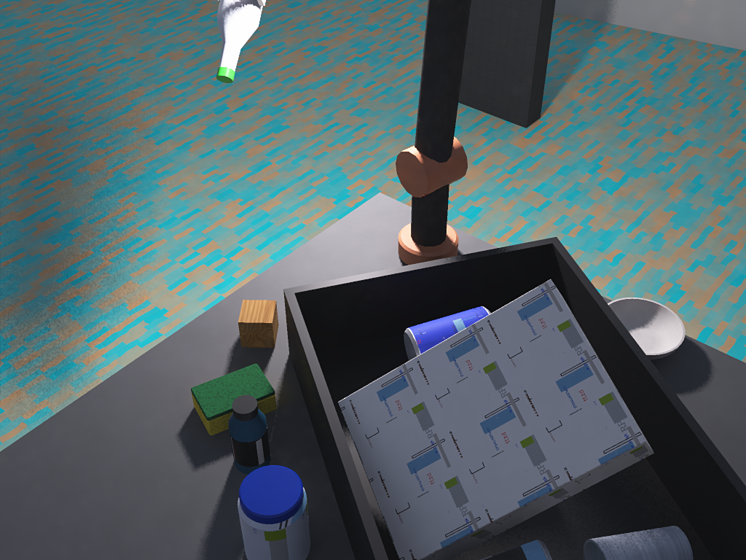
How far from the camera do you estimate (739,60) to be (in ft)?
10.835

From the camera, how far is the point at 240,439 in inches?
41.74

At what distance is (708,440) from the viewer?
986 millimetres

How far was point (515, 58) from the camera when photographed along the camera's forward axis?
2.815 metres

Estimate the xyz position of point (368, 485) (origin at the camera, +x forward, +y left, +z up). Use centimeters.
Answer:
(108.4, 0.6, -25.1)

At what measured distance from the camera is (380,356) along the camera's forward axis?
1257mm

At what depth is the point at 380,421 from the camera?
3.335 ft

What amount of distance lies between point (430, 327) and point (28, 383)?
128.5 centimetres

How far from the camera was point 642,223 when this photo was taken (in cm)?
252.1

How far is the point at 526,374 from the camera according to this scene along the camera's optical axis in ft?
3.166

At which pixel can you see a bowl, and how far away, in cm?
(650,325), 129.8 cm

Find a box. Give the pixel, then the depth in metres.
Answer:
(490,428), 0.959 metres

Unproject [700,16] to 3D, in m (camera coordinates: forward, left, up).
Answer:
(3.377, -1.244, 1.001)

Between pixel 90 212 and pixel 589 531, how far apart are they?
1.937 metres

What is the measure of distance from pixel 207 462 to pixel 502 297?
1.587 ft

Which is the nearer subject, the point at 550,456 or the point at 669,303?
the point at 550,456

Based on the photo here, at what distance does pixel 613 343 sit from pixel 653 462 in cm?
15.6

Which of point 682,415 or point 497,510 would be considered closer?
point 497,510

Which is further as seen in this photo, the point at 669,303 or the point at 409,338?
the point at 669,303
